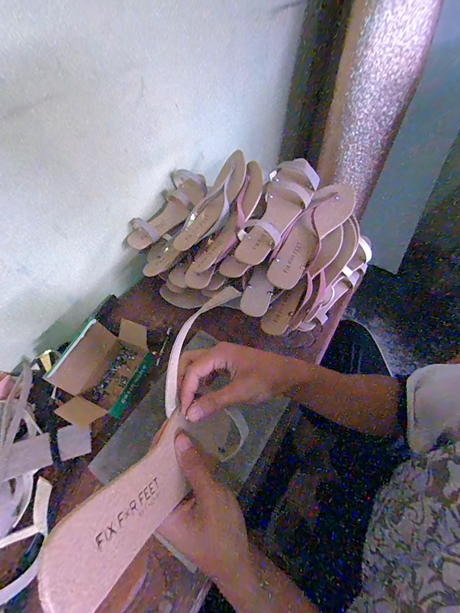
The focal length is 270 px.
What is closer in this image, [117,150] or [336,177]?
[117,150]

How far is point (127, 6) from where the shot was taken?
369mm

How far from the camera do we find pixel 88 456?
419 millimetres

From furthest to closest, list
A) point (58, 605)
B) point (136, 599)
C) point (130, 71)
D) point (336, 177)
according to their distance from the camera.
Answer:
point (336, 177), point (130, 71), point (136, 599), point (58, 605)

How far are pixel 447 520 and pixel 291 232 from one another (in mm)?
404

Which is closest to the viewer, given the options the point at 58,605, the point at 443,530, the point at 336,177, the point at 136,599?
the point at 58,605

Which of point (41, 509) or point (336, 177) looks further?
point (336, 177)

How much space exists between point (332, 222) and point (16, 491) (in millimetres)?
658

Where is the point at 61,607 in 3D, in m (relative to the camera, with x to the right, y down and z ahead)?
(-0.084, 0.150, 0.133)

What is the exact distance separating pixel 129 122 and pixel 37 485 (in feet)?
1.963

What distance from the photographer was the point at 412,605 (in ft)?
0.744

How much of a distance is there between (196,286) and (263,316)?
13.7 centimetres

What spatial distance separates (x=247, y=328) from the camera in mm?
493

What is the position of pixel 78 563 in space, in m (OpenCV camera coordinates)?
(-0.084, 0.143, 0.149)

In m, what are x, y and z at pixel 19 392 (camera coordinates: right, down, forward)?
(-0.370, 0.151, 0.472)

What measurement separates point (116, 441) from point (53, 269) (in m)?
0.311

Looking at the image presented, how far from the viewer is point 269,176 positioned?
1.708 feet

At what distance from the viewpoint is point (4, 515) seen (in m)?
0.385

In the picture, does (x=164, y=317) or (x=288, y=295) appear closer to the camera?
(x=288, y=295)

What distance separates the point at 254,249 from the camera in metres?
0.457

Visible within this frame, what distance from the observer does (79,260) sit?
0.506m

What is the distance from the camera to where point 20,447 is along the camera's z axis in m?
0.405
